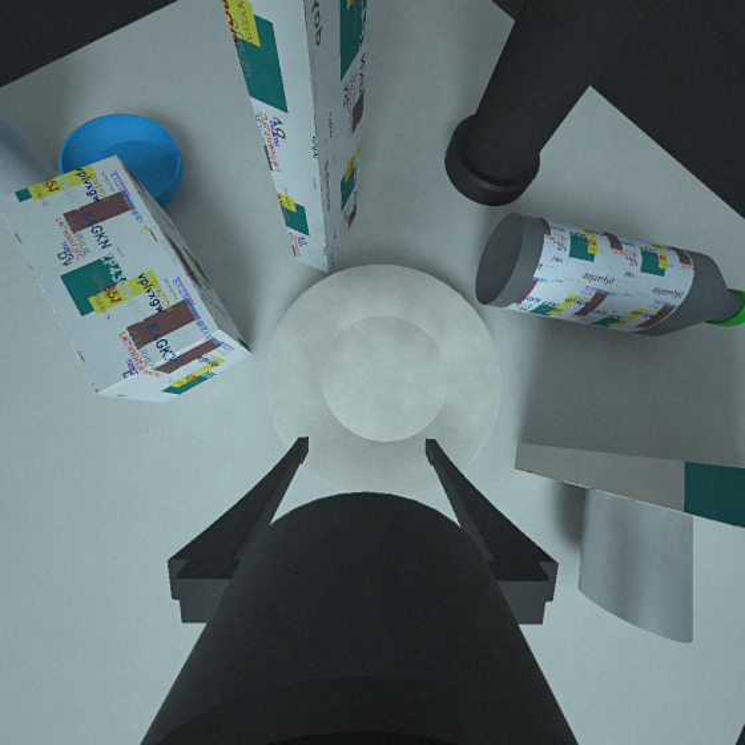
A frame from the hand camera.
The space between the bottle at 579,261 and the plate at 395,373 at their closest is 0.9 centimeters.
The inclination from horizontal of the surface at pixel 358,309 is 23°.
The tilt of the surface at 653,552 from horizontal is 29°.
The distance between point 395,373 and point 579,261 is 15.0 centimeters.
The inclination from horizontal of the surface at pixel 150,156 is 0°.
